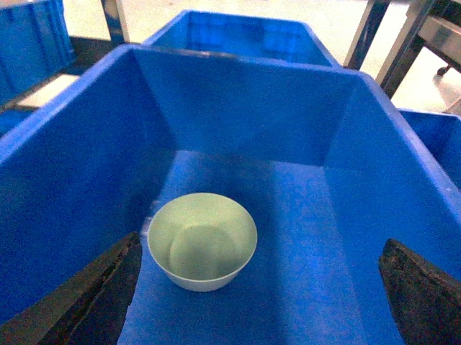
<question>The green bowl, left or right of the fingertips, and how much (metres)?</question>
<answer>left by 0.054</answer>
